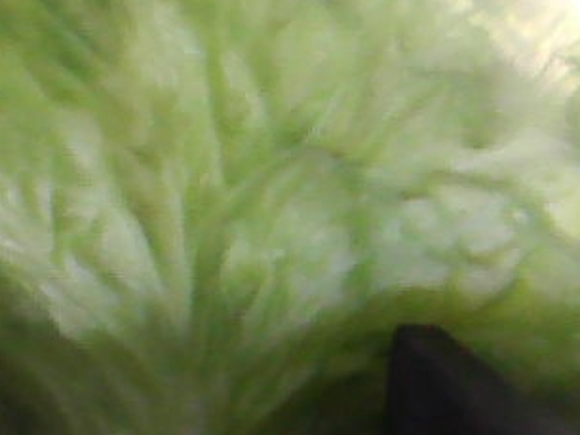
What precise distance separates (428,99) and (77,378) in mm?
52

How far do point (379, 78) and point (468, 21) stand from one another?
0.041ft

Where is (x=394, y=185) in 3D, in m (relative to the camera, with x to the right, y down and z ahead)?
(0.012, -0.004, 0.110)

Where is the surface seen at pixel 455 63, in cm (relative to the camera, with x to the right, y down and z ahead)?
(1.9, -1.8, 11.0)

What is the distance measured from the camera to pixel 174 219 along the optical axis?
0.348 feet

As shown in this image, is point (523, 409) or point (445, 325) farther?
point (445, 325)

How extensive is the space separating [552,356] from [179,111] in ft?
0.18

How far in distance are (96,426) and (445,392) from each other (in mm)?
40

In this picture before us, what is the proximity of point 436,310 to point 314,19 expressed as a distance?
0.04 m

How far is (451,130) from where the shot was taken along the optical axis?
0.362ft

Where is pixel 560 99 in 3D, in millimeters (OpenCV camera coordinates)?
(31, -14, 114)

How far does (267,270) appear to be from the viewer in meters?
0.11

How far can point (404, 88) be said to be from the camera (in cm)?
10.9

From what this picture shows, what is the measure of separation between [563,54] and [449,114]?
1.7cm

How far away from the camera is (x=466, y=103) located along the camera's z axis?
0.362 ft

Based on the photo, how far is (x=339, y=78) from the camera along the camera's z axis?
107 millimetres

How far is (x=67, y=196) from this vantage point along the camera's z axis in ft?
0.34

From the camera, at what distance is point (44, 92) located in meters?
0.10

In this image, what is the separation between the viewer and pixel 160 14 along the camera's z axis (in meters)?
0.10
